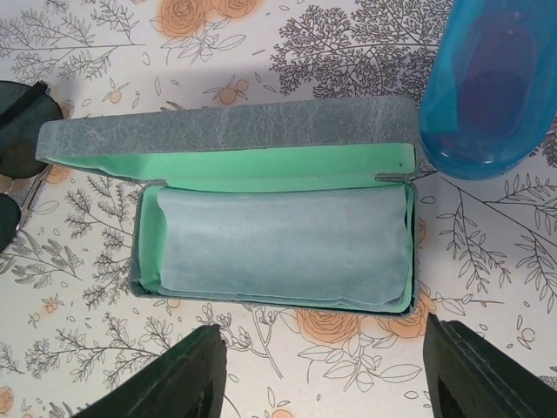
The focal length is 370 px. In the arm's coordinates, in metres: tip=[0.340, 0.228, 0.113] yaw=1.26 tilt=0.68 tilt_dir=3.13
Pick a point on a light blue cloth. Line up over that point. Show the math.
Light blue cloth: at (288, 248)
Where the gripper would land: (377, 318)
Error right in the image ≈ -0.048 m
Error up in the image ≈ 0.035 m
Image right, in the arm's axes = (cos(yaw), sin(yaw)) = (cos(1.26), sin(1.26)) = (0.306, 0.952)
Image up, in the arm's axes = (-sin(yaw), cos(yaw)) = (-0.952, 0.306)
Move = error right × image right + error up × image up = -0.048 × (0.306, 0.952) + 0.035 × (-0.952, 0.306) = (-0.048, -0.035) m
New position = tip + move = (0.340, 0.228) + (-0.048, -0.035) = (0.292, 0.193) m
Length of the move = √((-0.048)² + (-0.035)²) = 0.059 m
Lined up already (within 0.02 m)? 0.059 ≥ 0.02, so no
